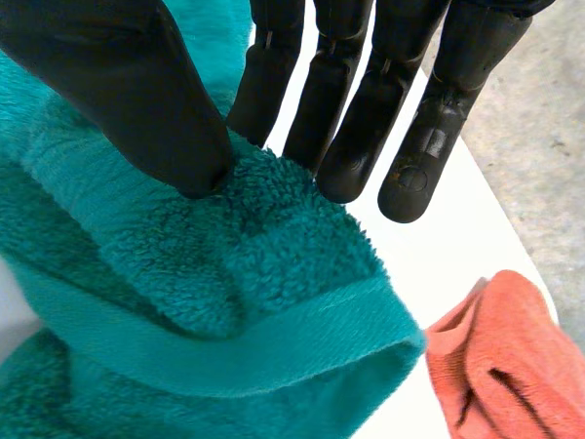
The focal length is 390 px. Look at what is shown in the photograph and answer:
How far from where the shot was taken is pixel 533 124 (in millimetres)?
549

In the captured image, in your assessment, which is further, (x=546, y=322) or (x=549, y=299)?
(x=549, y=299)

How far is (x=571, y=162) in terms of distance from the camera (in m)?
0.539

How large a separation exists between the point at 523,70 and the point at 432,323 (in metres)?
0.420

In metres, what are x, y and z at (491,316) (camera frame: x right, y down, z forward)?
(0.153, 0.074, 0.298)

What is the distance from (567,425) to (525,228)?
1.432ft

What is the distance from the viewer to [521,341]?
0.264m

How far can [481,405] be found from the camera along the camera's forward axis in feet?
0.864

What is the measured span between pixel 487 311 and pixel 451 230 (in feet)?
0.423

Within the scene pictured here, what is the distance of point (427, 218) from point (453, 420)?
0.611 feet

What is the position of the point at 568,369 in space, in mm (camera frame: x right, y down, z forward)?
(204, 111, 288)

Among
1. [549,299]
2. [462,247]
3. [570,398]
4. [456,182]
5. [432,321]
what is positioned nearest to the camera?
[570,398]

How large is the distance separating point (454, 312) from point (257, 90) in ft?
0.937

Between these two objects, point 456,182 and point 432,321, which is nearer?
point 432,321

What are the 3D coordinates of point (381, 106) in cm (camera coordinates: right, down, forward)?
(2.9, -3.7, 12.5)

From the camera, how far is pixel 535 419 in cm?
23.9

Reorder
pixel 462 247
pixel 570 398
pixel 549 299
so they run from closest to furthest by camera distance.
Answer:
1. pixel 570 398
2. pixel 462 247
3. pixel 549 299

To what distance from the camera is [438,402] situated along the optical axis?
0.280 metres

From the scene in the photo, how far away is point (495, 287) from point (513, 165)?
307 millimetres

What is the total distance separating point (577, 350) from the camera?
1.156ft

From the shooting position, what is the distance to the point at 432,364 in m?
0.284

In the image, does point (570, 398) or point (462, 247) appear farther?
point (462, 247)

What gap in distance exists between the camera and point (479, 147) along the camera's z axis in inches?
23.62
